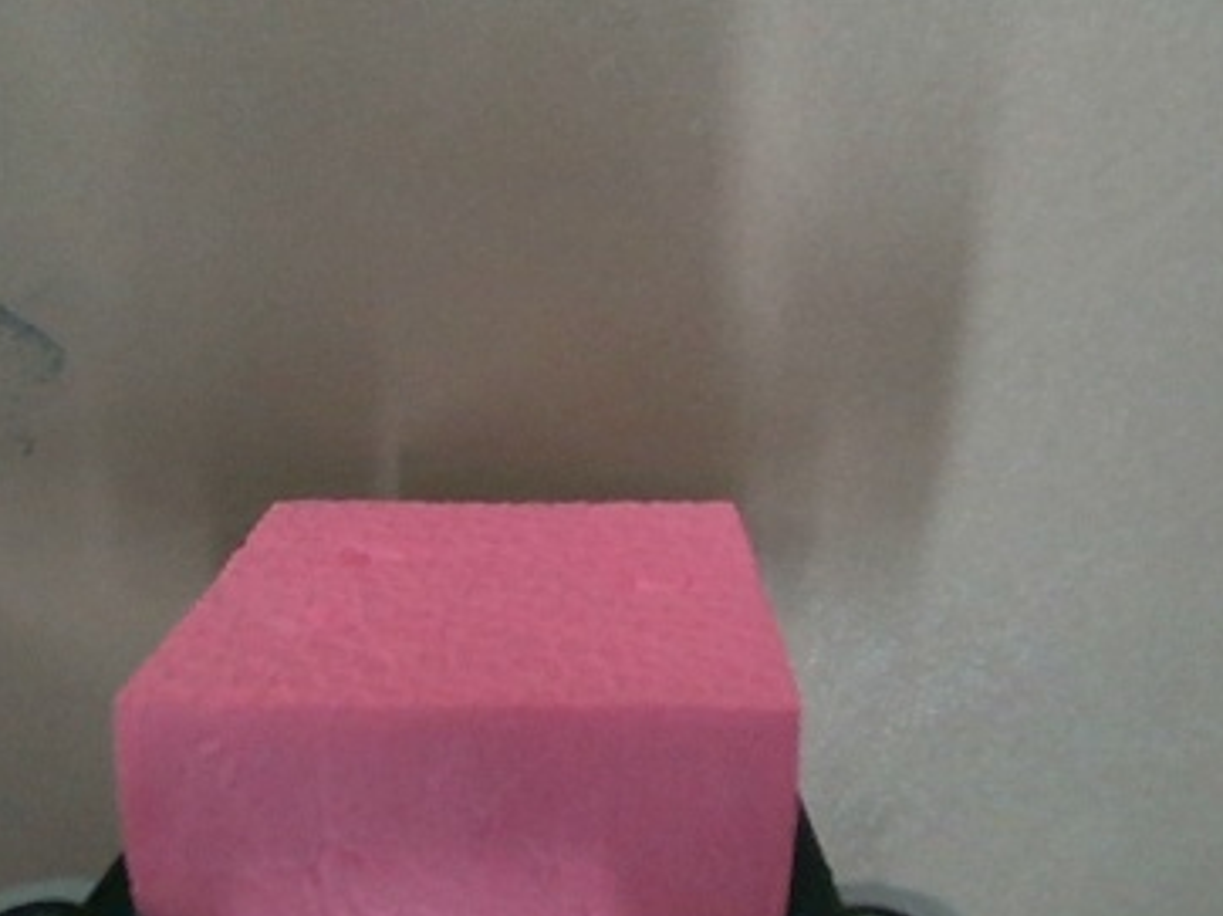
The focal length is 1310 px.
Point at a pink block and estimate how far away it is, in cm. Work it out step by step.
Location: (461, 758)
Edges: (126, 833), (792, 833)
Size in the image = 792 - 126 = 666 px
Actual size ≈ 5.7 cm
Depth = focal length * actual size / size in the image = 1310 * 5.7 / 666 = 11.2 cm
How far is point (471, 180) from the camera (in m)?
0.168
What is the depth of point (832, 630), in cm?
17.5
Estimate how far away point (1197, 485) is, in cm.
16.6
